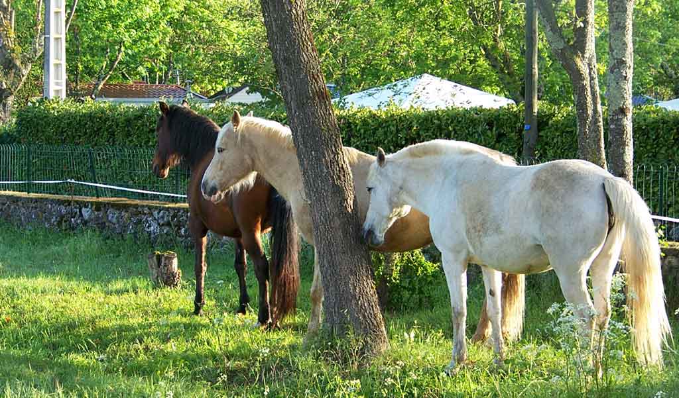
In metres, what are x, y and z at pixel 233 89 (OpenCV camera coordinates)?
(-5.16, -5.34, 39.44)

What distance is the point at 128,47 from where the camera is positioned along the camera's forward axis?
122ft

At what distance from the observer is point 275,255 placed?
8.13 meters

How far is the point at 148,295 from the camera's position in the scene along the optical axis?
9.62 m

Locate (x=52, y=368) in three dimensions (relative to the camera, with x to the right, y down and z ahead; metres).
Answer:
(-2.32, 1.37, 6.57)

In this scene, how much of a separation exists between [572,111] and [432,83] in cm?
522

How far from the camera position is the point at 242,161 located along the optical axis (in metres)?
7.93

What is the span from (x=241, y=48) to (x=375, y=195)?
16.7 metres

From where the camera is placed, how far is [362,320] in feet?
20.5

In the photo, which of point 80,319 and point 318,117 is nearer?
point 318,117

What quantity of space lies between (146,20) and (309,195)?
3273 centimetres

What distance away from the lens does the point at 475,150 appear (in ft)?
20.9

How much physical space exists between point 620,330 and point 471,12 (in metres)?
19.1

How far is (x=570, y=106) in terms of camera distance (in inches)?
505

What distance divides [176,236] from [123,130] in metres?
5.68

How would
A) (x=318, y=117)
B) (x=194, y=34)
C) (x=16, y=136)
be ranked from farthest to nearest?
(x=194, y=34), (x=16, y=136), (x=318, y=117)

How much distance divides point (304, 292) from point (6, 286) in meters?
3.69

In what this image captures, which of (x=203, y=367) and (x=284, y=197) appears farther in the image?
(x=284, y=197)

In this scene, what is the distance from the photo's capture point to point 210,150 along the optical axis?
9.09 meters

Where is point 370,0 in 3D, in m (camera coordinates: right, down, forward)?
(0.87, -5.62, 23.05)

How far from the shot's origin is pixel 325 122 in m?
6.30

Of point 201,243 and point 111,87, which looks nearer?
point 201,243

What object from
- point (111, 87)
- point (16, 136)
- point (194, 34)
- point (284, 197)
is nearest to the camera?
point (284, 197)
